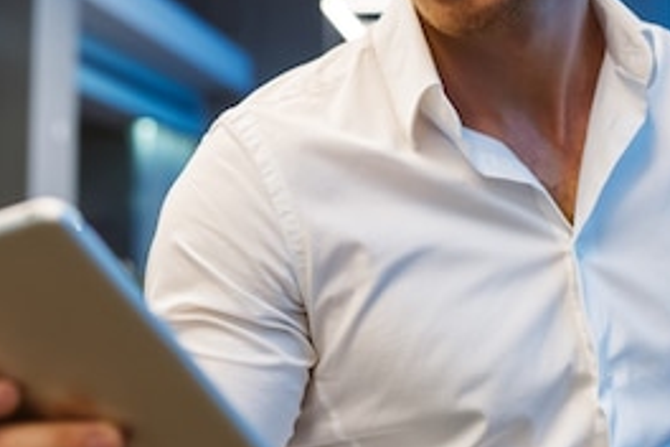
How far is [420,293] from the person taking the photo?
1.04m

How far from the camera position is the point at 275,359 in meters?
0.99

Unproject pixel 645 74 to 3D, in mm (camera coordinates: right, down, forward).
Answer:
(247, -118, 1170)

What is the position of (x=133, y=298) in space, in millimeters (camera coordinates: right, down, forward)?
(-82, 30, 606)

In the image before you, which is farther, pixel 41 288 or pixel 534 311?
pixel 534 311

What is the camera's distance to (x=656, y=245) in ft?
3.67

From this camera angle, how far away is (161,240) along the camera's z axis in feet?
3.23

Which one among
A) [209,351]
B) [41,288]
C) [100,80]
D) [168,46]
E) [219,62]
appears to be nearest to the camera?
[41,288]

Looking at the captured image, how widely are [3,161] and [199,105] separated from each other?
273 inches

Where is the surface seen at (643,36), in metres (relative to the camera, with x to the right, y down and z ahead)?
(0.25, -0.15, 1.19)

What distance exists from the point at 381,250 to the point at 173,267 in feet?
0.50

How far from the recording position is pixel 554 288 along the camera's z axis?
42.1 inches

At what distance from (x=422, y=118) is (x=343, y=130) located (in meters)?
0.06

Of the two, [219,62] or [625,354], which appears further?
[219,62]

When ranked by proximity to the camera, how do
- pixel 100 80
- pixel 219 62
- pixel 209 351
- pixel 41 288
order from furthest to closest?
pixel 100 80
pixel 219 62
pixel 209 351
pixel 41 288

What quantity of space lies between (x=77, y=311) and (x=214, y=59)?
1.88m

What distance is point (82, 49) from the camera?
405 inches

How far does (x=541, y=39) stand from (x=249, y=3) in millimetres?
1070

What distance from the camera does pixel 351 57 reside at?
114 cm

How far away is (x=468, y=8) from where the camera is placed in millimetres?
1041

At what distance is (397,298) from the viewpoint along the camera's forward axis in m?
1.03

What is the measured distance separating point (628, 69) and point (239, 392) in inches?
17.2

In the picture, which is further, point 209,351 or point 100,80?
point 100,80
